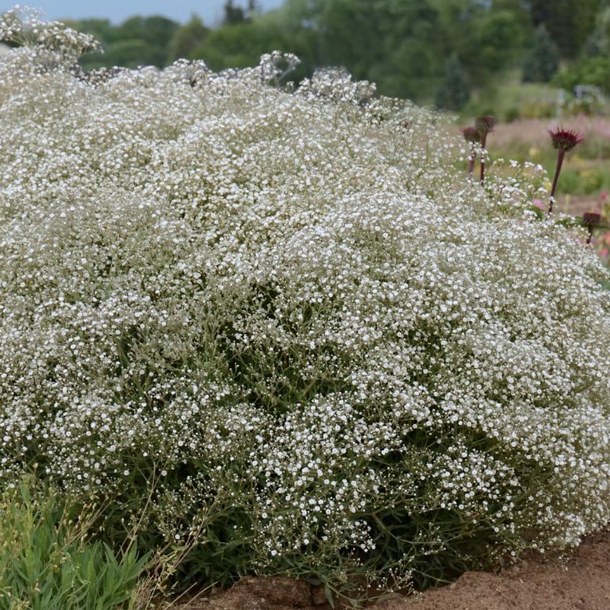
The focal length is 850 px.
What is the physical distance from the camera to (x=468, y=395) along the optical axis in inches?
186

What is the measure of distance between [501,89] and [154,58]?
35.8 m

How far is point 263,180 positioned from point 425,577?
292 centimetres

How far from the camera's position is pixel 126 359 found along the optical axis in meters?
5.19

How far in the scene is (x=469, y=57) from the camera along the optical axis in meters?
59.4

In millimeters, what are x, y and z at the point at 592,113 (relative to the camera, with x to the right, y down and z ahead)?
(11337, -7531, 33248)

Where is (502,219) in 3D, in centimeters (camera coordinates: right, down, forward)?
(144, -62, 613)

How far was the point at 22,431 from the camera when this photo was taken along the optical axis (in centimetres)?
492

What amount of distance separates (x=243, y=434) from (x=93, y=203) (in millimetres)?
2087

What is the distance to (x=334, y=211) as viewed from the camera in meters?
5.50

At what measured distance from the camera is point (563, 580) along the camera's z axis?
497cm

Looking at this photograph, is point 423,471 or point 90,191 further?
point 90,191

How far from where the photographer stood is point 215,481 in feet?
15.4

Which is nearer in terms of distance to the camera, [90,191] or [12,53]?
[90,191]

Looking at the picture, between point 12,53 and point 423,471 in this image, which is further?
point 12,53

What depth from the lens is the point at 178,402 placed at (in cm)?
474

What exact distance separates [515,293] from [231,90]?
3245mm

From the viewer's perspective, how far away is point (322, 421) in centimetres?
466

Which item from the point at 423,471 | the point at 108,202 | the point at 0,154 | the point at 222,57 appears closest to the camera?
the point at 423,471

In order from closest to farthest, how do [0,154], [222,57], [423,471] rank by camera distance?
[423,471], [0,154], [222,57]

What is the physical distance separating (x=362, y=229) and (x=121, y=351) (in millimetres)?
1656

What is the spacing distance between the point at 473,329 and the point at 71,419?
7.91ft

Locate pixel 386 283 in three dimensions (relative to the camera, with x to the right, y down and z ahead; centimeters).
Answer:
(49, -13, 506)
